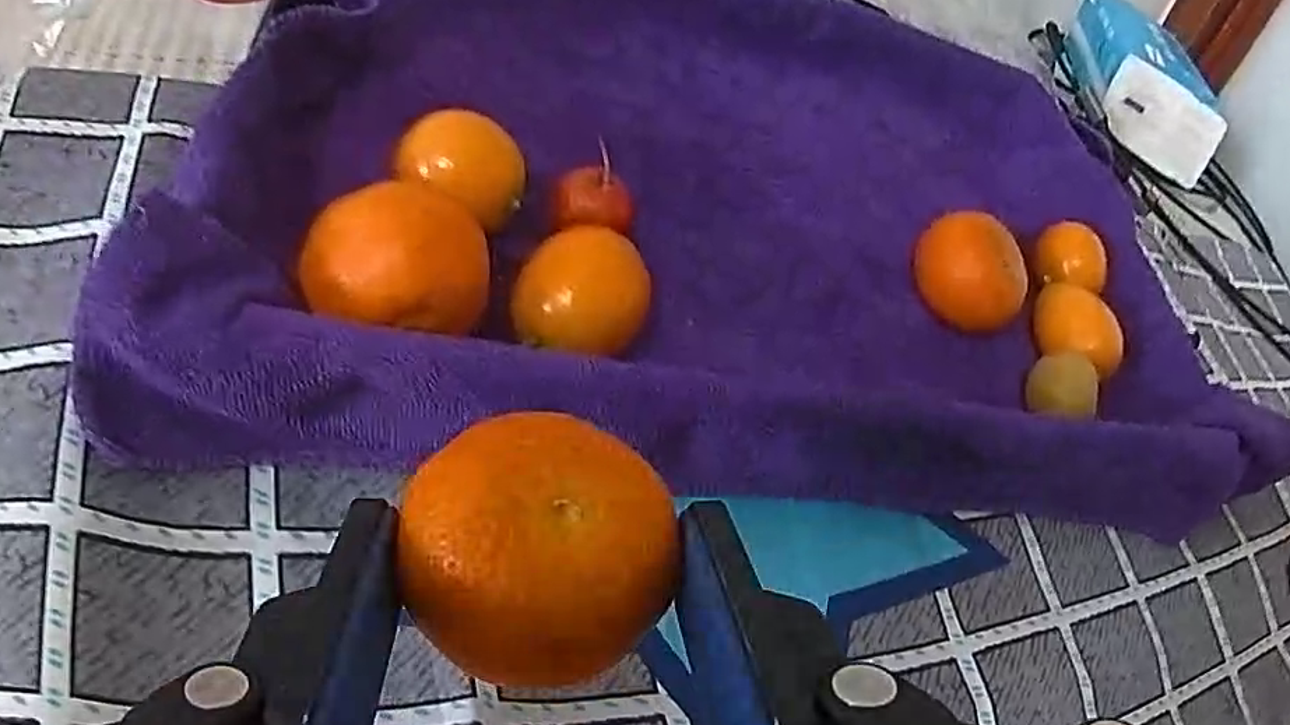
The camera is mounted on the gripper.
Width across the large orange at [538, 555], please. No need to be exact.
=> 0.04 m
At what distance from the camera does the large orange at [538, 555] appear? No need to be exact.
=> 0.10 m
